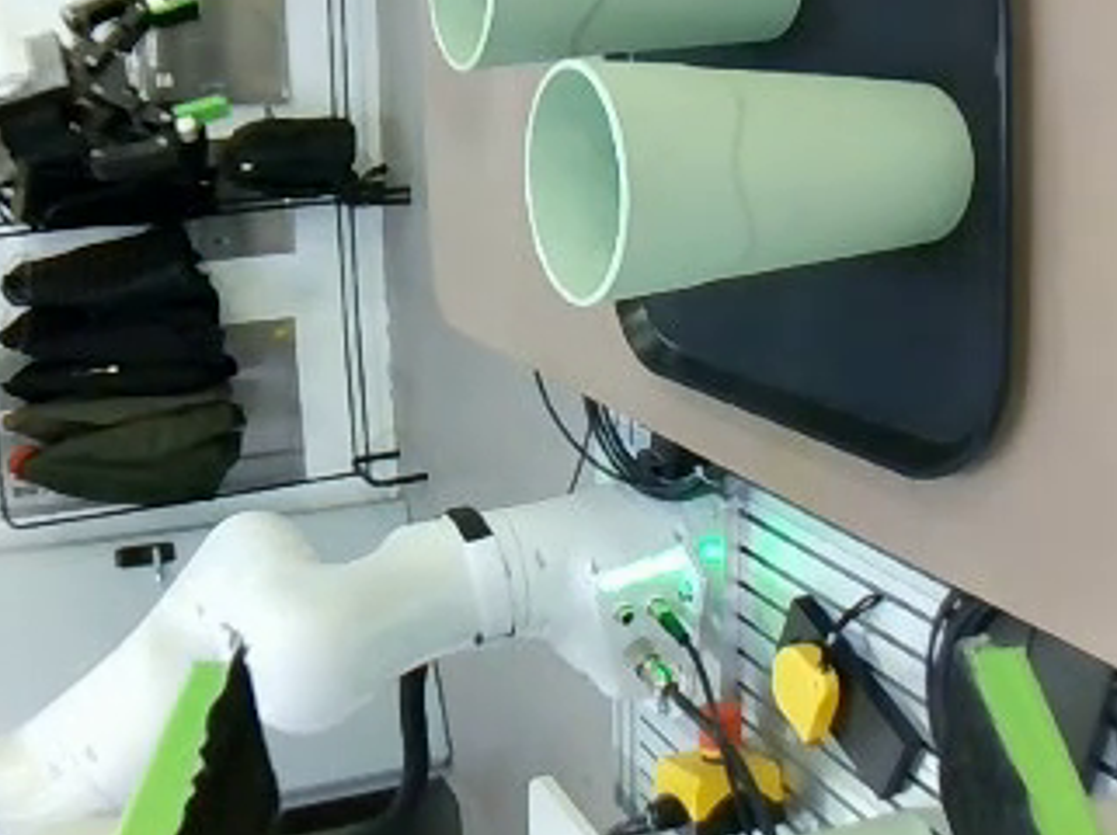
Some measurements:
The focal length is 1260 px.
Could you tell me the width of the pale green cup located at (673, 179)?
The breadth of the pale green cup located at (673, 179) is about 0.070 m.
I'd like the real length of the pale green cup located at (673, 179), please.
The true length of the pale green cup located at (673, 179), not its pixel size, is 0.173 m.
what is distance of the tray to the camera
Looking through the camera, the tray is about 0.547 m away.
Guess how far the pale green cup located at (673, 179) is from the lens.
The pale green cup located at (673, 179) has a depth from the camera of 0.410 m.
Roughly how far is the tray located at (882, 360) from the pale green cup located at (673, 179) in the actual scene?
Measured in 3D, the distance from the tray located at (882, 360) to the pale green cup located at (673, 179) is 0.183 m.
